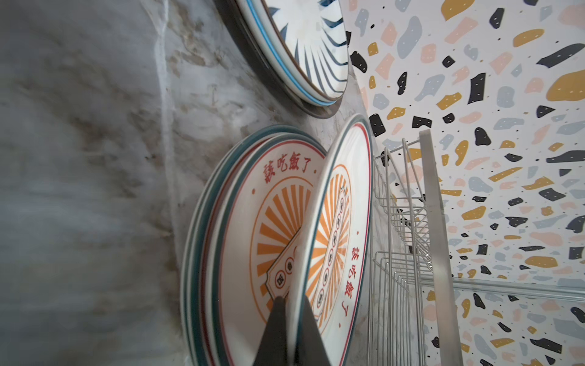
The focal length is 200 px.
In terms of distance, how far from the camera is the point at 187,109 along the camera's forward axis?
128 mm

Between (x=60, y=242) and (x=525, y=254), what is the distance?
0.971 meters

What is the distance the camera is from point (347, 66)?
271 mm

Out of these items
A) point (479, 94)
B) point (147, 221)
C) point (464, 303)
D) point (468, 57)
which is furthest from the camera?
point (464, 303)

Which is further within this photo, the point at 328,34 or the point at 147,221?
the point at 328,34

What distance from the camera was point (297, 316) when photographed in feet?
0.230

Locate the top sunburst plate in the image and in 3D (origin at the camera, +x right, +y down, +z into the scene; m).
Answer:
(345, 222), at (0.050, 0.024, 0.181)

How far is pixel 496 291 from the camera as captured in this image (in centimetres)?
71.3

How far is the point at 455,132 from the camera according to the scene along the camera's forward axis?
18.69 inches

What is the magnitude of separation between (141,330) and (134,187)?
2.52 inches

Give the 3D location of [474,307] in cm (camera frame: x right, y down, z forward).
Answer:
(65.8, 37.8, 72.1)

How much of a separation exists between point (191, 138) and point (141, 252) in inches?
2.61

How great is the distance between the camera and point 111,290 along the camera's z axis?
0.298 feet

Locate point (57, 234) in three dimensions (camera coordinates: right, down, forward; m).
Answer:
(-0.091, 0.015, 0.081)

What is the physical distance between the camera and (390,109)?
0.494m

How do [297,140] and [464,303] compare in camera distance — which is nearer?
[297,140]

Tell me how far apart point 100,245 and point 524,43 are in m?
0.608

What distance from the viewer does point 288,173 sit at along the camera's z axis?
0.155 metres
